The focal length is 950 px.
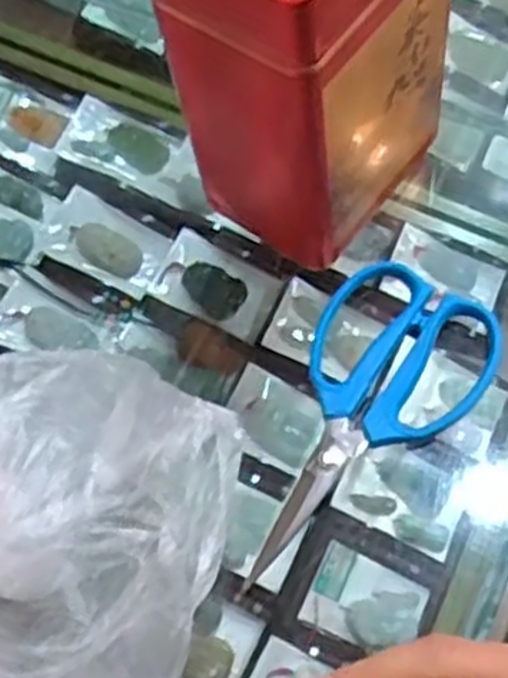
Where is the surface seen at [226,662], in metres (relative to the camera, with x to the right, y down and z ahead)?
(-0.015, 0.189, 0.563)

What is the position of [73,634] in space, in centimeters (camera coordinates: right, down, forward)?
(-8.5, 14.0, 46.2)

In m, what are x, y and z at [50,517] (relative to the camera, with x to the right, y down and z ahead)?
(-0.100, 0.088, 0.478)

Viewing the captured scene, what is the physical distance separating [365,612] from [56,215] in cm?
33.7

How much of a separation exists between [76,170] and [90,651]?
1.172ft

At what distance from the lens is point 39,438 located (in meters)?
0.498

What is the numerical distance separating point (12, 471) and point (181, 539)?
93 mm

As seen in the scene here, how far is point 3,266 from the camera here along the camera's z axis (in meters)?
0.654

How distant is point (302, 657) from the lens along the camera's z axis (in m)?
0.549

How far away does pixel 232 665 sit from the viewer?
565 mm

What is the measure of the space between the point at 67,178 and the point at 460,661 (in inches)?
18.92

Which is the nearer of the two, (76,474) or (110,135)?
(76,474)

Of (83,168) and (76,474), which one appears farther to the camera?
(83,168)

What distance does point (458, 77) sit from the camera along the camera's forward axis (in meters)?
0.716

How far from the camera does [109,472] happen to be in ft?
1.576

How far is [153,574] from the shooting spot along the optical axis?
0.470 metres

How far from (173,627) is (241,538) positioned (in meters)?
0.139

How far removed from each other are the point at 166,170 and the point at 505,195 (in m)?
0.246

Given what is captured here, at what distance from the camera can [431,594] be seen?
574 millimetres

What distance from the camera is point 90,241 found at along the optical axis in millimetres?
663
